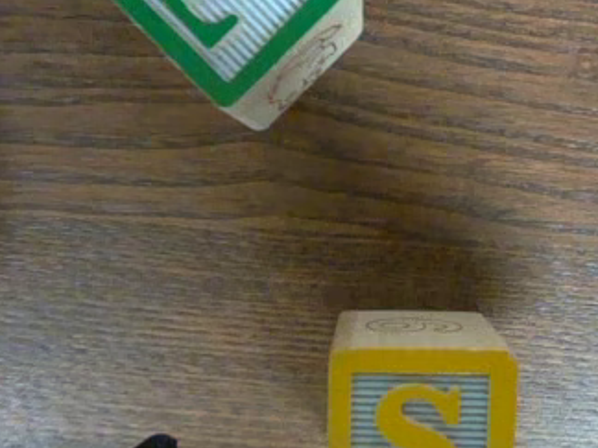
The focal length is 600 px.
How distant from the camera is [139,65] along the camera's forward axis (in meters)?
0.129

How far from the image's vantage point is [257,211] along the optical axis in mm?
127

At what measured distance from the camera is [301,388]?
0.127 meters

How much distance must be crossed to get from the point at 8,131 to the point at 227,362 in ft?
0.215

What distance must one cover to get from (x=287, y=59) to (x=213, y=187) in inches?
1.56

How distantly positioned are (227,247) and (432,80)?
0.055 meters

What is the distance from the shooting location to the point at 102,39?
5.12 inches

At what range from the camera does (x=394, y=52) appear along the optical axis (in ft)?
0.403

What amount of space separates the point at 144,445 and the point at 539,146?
0.092 m

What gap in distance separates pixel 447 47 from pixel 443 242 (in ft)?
0.132

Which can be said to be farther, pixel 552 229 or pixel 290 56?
pixel 552 229

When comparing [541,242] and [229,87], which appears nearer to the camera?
[229,87]

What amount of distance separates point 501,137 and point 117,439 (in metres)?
0.104

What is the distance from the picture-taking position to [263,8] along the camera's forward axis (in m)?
0.093

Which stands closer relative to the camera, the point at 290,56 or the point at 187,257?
the point at 290,56

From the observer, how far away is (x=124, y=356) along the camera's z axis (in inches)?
5.19

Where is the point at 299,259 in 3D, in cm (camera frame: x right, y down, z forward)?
(0.1, 0.7, 12.6)

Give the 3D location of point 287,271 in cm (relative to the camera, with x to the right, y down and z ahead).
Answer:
(-0.2, 1.0, 12.7)

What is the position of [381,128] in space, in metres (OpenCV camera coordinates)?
(0.017, -0.020, 0.124)

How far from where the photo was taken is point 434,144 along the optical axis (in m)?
0.122

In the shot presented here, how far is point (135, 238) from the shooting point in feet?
0.429
